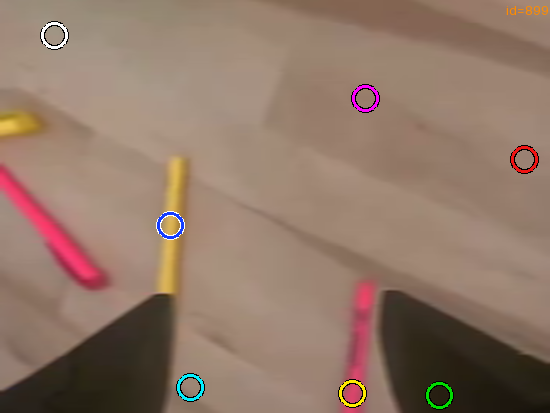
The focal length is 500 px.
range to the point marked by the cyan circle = 32.5cm.
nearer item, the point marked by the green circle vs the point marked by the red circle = The point marked by the green circle.
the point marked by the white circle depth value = 32.4cm.
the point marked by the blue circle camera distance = 30.9cm.
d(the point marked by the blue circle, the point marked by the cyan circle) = 11.2cm.
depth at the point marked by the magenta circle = 28.5cm.
